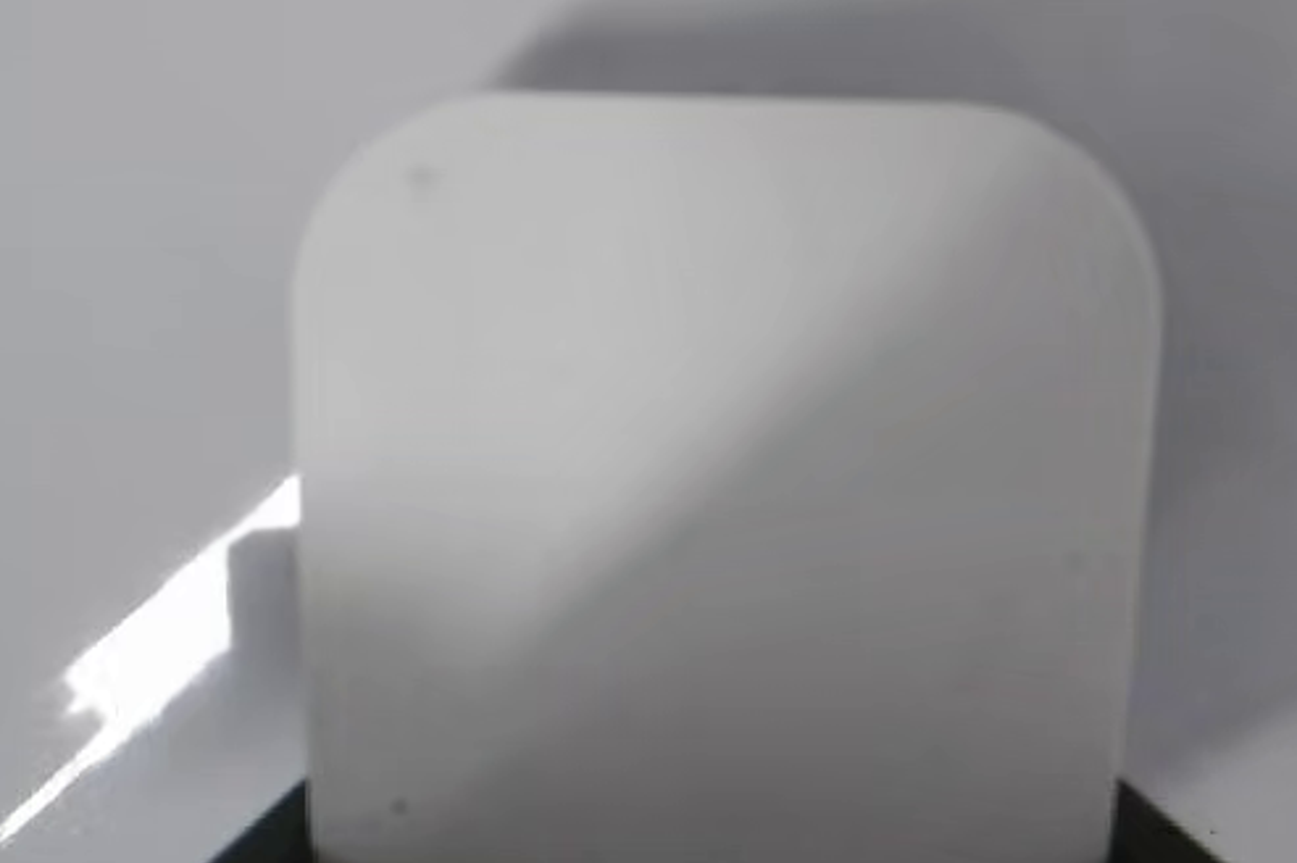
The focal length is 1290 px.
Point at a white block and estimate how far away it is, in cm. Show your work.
Position in the image: (719, 653)
Edges: (309, 674), (1129, 674)
Size in pixels = 1129 - 309 = 820 px
True size ≈ 6.1 cm
Depth = focal length * true size / size in pixels = 1290 * 6.1 / 820 = 9.6 cm
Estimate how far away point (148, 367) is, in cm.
14.6
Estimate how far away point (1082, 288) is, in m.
0.091
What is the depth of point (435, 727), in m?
0.097
